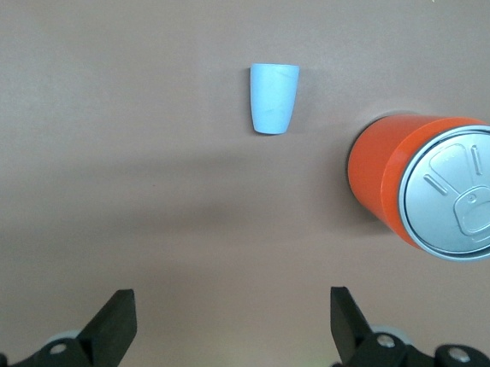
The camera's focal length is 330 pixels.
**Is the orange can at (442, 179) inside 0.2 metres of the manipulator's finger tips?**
no

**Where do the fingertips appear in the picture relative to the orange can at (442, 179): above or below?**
below

